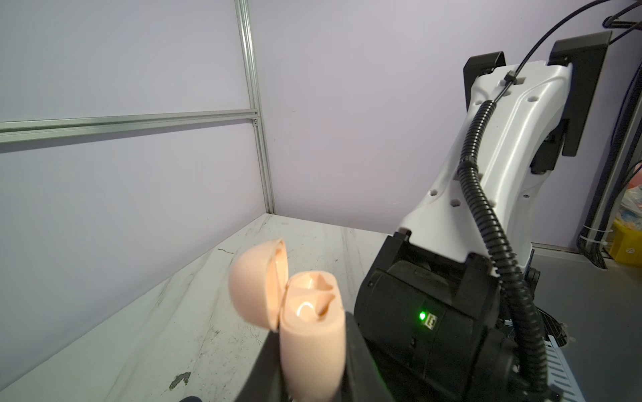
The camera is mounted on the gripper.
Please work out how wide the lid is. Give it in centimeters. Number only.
1.9
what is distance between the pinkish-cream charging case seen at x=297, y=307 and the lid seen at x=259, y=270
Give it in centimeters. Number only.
1.6
